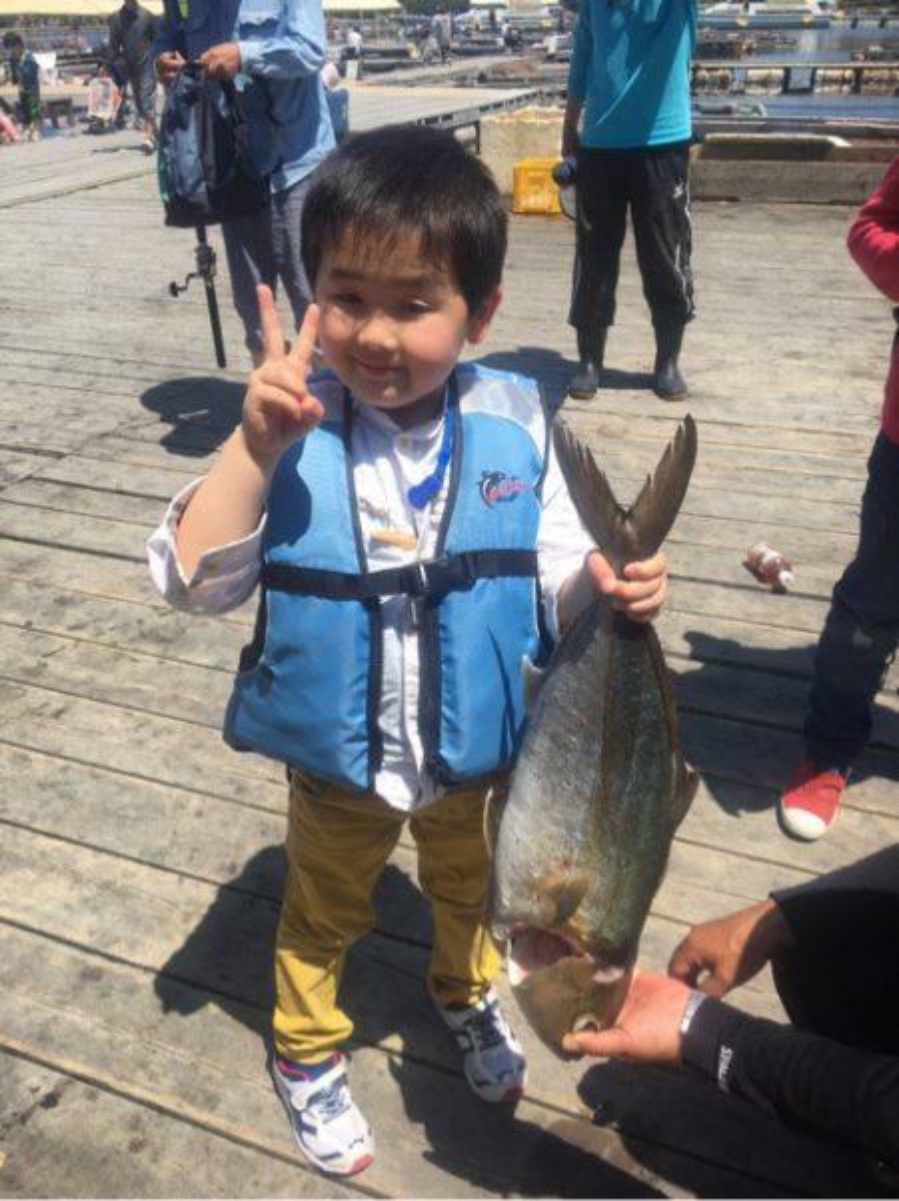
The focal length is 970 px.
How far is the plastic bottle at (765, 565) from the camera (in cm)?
378.7
